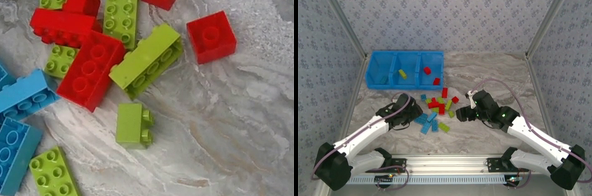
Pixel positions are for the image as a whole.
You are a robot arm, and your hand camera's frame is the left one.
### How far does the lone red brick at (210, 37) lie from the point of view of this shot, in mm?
263 mm

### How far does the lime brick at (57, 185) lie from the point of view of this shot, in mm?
278 mm

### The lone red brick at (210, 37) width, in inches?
1.3 in

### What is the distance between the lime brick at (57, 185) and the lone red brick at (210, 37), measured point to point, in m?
0.177 m

